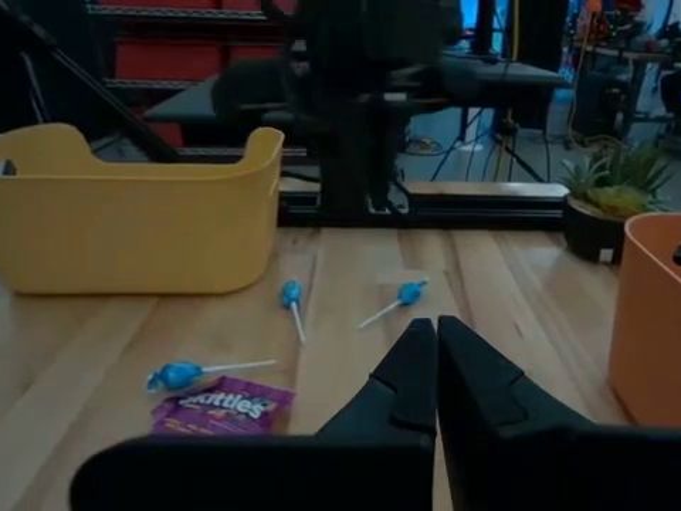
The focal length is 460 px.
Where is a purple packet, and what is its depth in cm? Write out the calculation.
Location: (237, 406)
Endpoints: (156, 405), (288, 405)
Size in pixels = 288 − 156 = 132 px
Actual size ≈ 8.4 cm
Distance = focal length × actual size ÷ size in pixels = 460 × 8.4 ÷ 132 = 29.3 cm
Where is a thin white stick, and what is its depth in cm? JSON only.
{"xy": [395, 304], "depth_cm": 41.9}
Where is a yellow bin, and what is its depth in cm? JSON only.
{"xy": [85, 226], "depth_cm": 37.1}
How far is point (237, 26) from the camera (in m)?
2.236
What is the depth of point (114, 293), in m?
0.414
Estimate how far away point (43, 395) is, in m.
0.311
